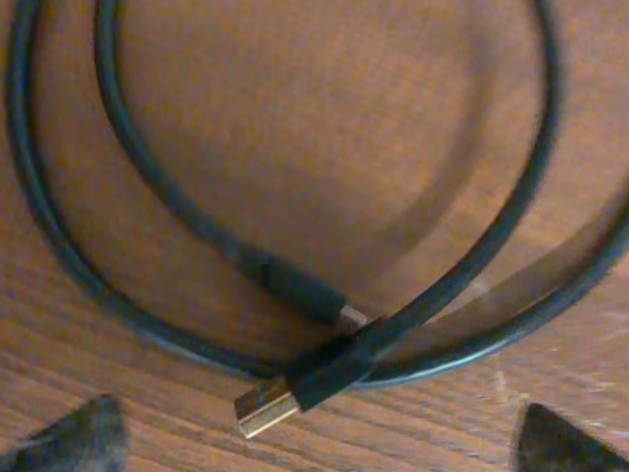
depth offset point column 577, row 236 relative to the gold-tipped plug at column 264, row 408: 21mm
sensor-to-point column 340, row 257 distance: 137mm
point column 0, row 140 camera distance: 139mm
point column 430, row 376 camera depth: 131mm
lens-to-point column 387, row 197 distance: 141mm
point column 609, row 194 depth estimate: 144mm
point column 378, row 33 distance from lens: 151mm
